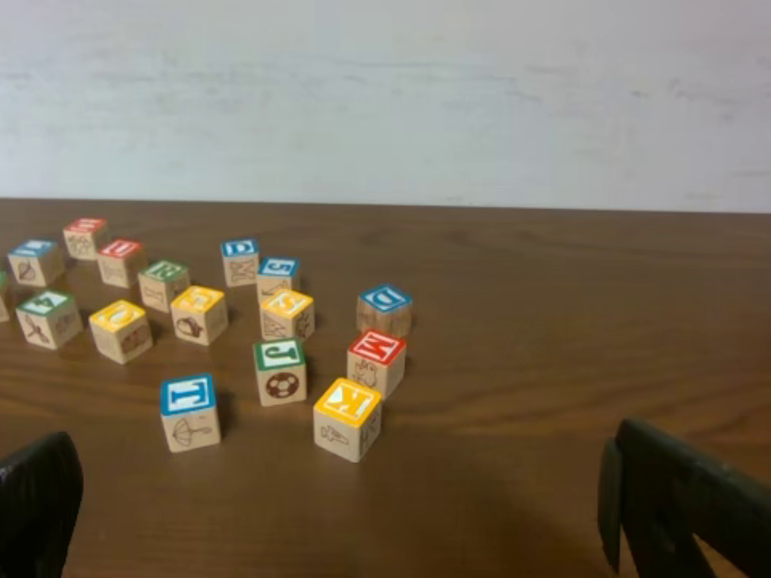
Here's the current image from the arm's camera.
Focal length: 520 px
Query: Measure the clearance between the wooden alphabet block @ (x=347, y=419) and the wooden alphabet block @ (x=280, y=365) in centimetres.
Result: 3.0
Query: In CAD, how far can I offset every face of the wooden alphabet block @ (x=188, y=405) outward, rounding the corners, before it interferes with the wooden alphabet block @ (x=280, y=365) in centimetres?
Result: 2.6
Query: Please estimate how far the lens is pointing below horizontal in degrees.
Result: 32
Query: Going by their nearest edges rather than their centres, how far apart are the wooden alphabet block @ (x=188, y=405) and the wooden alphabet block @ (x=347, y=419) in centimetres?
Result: 5.4
